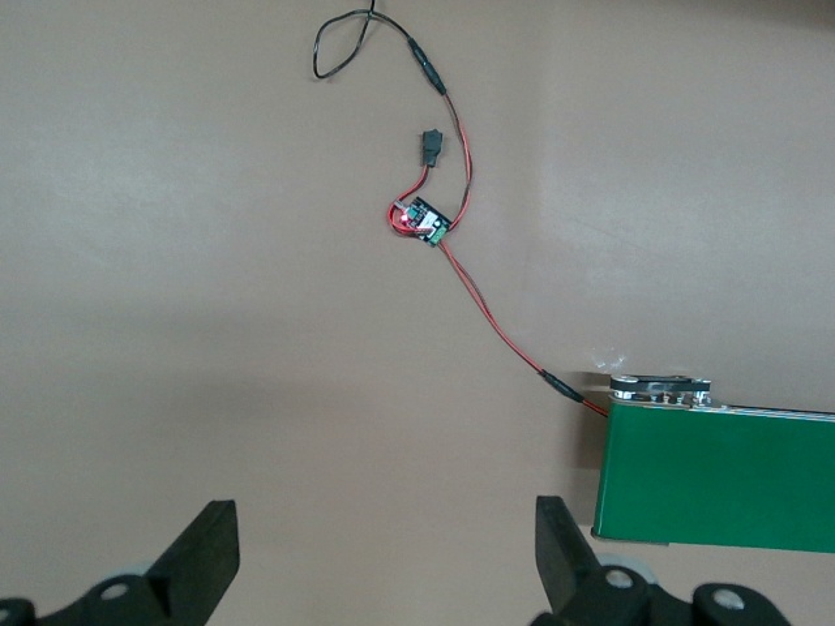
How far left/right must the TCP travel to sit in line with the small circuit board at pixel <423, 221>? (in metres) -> About 0.011 m right.
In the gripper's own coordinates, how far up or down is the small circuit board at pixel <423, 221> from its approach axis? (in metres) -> Go 0.134 m up.
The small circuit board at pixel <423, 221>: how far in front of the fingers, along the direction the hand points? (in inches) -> 16.0 in or so.
